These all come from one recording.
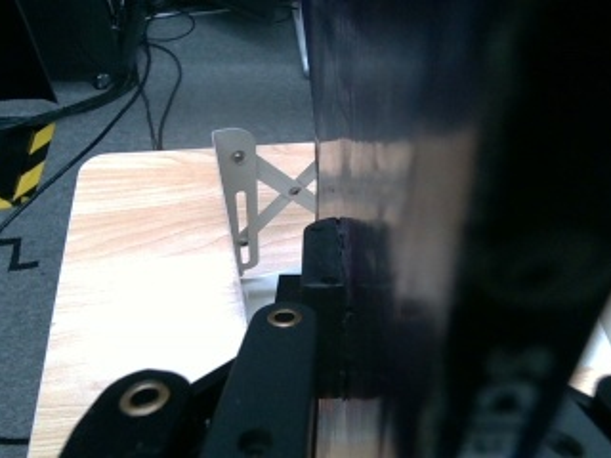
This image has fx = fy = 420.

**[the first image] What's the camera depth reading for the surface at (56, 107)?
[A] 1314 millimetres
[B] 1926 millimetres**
A

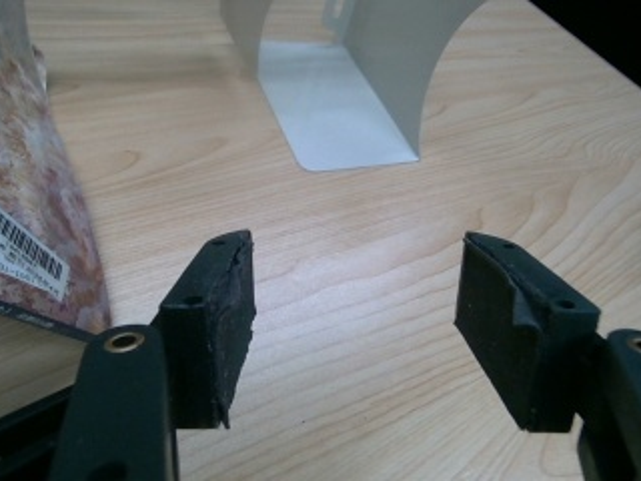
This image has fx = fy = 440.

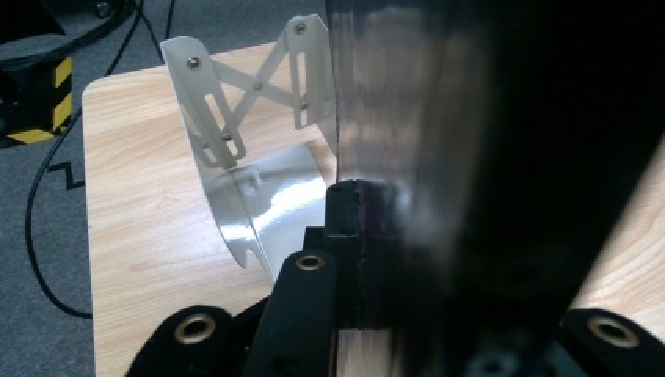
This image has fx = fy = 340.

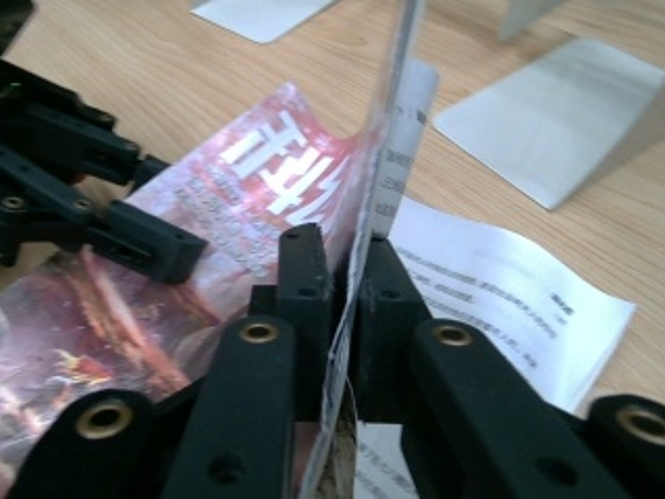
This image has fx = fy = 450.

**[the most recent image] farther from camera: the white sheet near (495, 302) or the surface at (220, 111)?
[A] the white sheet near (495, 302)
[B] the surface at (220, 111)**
B

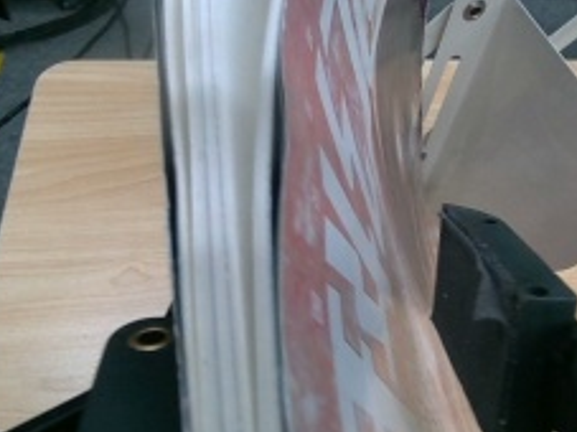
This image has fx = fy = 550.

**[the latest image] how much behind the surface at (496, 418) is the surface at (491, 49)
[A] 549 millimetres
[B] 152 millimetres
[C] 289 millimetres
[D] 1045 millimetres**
B

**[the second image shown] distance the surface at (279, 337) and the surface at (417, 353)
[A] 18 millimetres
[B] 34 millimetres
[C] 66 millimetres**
C

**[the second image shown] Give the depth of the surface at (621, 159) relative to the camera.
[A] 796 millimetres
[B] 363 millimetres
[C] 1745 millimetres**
B

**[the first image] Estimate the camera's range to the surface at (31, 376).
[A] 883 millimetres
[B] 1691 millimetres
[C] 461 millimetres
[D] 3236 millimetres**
A

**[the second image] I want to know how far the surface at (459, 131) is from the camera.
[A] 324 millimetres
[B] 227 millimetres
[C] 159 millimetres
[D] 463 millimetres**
A

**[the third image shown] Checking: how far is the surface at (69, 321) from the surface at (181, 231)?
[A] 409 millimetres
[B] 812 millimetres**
B

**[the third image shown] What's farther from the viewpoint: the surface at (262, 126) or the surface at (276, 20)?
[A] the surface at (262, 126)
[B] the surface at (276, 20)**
B

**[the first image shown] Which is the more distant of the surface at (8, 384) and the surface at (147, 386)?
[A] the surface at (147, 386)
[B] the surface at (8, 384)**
B

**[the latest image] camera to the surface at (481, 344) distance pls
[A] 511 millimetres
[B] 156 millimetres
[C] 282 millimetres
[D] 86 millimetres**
D

